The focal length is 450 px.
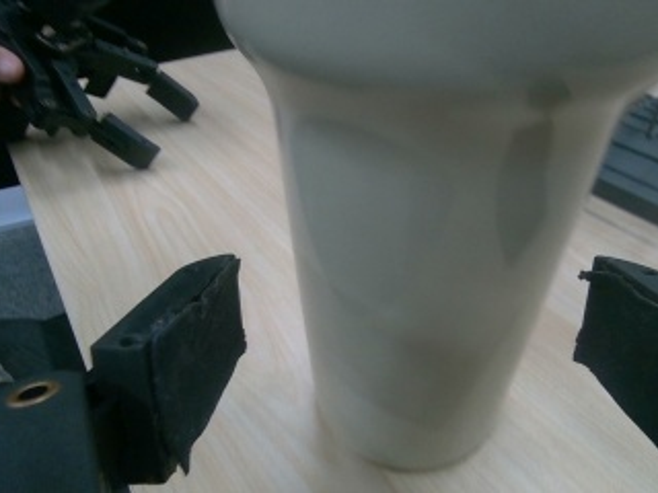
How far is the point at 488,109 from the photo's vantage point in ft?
0.232

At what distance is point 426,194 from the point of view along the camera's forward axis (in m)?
0.086

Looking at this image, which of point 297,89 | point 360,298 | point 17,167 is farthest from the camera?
point 17,167

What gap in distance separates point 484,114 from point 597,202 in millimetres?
262

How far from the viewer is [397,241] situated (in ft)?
0.311

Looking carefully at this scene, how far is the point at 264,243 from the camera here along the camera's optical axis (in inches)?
10.54

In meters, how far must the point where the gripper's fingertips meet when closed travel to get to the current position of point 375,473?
0.091

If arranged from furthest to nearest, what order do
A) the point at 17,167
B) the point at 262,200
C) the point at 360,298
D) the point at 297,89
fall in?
1. the point at 17,167
2. the point at 262,200
3. the point at 360,298
4. the point at 297,89

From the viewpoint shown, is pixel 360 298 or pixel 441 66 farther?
pixel 360 298

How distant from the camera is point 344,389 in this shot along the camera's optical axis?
0.468ft

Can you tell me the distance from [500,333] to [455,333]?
0.015m

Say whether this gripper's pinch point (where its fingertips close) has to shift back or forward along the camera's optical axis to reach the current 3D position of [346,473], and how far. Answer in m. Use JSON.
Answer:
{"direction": "forward", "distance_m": 0.051}

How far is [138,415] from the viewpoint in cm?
6.7

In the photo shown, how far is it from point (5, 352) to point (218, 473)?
222 millimetres

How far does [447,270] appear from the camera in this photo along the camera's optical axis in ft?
0.321

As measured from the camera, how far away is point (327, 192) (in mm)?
96

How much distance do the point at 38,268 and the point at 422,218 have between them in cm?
118.8

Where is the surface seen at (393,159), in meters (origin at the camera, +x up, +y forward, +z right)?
(0.016, 0.083, 0.012)

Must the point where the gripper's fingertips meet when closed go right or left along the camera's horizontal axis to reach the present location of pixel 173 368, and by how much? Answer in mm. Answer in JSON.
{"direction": "left", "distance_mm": 43}

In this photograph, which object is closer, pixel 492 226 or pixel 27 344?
pixel 492 226

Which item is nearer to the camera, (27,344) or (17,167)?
(27,344)

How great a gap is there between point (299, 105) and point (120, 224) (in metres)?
0.235

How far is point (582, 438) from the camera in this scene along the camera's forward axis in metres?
0.164

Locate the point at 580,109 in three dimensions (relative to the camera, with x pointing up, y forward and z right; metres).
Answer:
(0.023, 0.072, 0.043)

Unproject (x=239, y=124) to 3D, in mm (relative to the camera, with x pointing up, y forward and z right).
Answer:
(106, 396, -76)

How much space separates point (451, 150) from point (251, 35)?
40mm

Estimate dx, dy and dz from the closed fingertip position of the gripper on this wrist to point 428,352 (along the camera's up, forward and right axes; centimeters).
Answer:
(-2.2, 0.5, 0.7)
